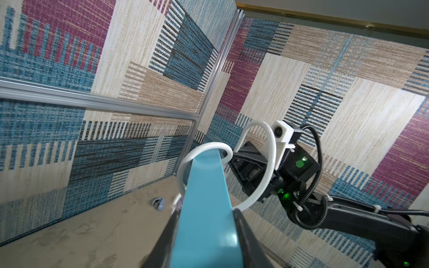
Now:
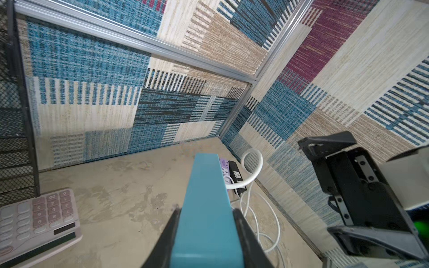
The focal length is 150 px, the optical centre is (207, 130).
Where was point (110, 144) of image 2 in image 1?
[36, 213]
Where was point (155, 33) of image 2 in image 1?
[88, 90]
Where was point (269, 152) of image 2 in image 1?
hidden
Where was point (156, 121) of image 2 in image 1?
[99, 173]
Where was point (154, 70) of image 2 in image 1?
[91, 121]
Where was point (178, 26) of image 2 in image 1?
[112, 82]
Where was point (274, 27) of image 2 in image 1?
[203, 75]
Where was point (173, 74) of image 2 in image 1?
[113, 122]
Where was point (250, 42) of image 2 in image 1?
[185, 87]
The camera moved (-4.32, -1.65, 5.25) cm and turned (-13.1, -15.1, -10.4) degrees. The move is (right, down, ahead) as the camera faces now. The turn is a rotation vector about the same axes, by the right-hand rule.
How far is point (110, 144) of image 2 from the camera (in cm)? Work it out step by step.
Match in image 1: (36, 213)
Lens distortion: small
Corrected for the turn = (36, 213) rotated by (13.1, 15.1, 10.4) degrees = (108, 141)
Shift in y = 141 - 144 = -3 px, too small to triangulate
Depth by eye ~ 47.4 cm
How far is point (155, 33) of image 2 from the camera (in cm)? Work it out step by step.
Match in image 1: (88, 90)
Lens distortion: small, but non-square pixels can throw off triangulation
Depth by eye ~ 34.9 cm
